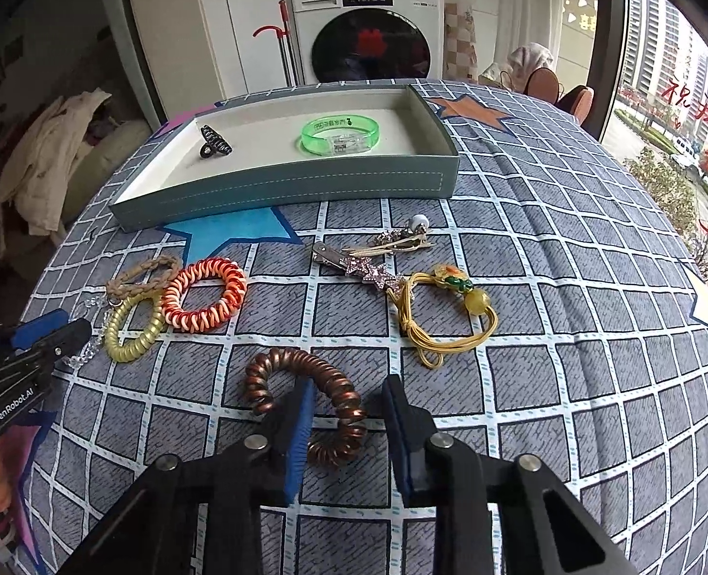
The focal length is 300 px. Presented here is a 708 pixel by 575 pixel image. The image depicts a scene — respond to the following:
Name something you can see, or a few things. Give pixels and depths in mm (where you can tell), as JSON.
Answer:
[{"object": "green bangle", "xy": [340, 136]}, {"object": "copper spiral hair tie", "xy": [345, 400]}, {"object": "braided tan band", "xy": [143, 273]}, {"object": "window", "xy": [684, 101]}, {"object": "washing machine", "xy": [369, 33]}, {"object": "grey checked cloth", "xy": [548, 368], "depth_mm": 123}]

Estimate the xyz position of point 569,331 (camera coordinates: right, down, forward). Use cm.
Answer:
(12.3, 2.2, 13.7)

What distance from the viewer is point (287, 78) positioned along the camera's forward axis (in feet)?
2.949

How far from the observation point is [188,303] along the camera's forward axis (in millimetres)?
163

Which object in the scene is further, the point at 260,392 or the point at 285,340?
the point at 285,340

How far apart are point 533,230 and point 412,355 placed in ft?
0.450

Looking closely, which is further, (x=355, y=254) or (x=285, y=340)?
(x=355, y=254)

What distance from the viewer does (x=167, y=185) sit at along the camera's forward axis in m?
0.259

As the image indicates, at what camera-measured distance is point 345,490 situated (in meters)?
0.100

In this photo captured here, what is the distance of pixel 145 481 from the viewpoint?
0.166 feet

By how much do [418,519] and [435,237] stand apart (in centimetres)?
15.7

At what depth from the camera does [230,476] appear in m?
0.058

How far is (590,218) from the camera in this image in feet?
0.642

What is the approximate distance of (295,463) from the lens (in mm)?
71

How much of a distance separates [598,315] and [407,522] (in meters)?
0.161

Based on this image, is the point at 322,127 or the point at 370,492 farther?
the point at 322,127

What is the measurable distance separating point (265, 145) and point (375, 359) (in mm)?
252

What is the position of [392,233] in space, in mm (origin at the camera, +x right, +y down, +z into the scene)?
(23, -34, 181)
